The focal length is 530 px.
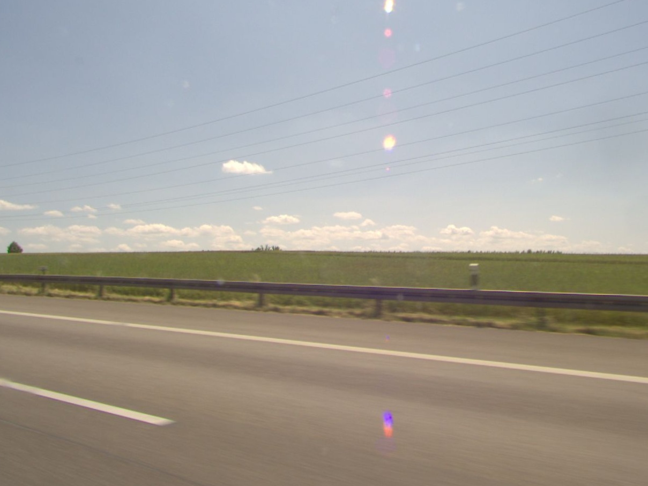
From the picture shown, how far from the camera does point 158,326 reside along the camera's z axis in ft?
38.2

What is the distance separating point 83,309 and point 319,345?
30.0ft

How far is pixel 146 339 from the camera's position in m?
9.74

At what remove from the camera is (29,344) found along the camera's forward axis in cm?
956

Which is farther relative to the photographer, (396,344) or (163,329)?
(163,329)

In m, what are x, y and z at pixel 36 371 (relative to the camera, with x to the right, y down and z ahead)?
(-3.63, 1.59, 7.18)

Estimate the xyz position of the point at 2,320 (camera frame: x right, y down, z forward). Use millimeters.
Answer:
(-7317, 1719, 12988)

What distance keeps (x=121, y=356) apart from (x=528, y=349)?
6.28m

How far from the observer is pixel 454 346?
8518 mm

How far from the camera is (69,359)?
8075 mm

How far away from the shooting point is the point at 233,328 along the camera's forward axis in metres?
11.0

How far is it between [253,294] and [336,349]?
7.85m

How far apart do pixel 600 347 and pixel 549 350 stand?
938 mm

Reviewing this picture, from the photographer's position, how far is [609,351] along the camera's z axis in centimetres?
781

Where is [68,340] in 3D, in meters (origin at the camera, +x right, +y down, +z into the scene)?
(-4.47, 1.66, 9.87)

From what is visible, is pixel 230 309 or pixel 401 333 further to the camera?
pixel 230 309

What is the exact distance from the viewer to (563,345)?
8.44 metres

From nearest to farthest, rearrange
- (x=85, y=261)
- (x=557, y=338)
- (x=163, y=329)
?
1. (x=557, y=338)
2. (x=163, y=329)
3. (x=85, y=261)

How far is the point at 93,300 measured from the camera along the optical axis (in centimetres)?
1859

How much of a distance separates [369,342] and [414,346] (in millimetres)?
827

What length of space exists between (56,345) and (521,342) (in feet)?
25.7

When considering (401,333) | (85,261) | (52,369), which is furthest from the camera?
(85,261)

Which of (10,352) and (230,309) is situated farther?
(230,309)
